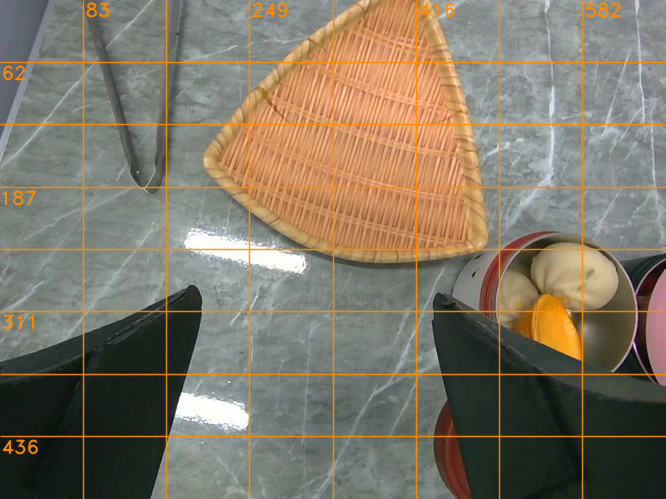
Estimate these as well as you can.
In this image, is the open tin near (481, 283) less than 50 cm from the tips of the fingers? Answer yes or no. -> Yes.
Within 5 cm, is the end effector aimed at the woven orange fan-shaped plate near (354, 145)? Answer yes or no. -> No.
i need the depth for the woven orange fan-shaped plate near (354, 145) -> 35.4 cm.
